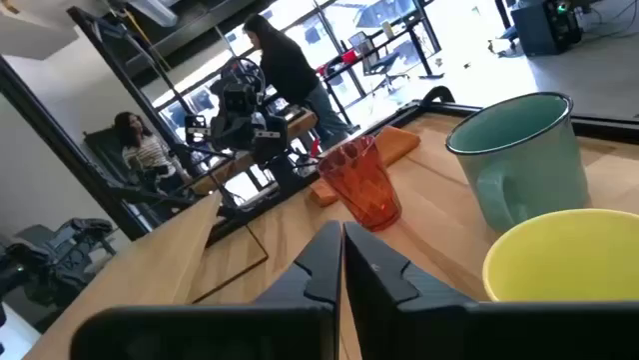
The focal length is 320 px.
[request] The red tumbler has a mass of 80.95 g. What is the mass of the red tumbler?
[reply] 80.95 g
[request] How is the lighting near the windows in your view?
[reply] Very bright, overexposed
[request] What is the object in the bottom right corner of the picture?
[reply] It is a yellow round container, like a bowl or cup.
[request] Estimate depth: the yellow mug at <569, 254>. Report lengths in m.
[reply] 0.19
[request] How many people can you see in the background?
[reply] Two people
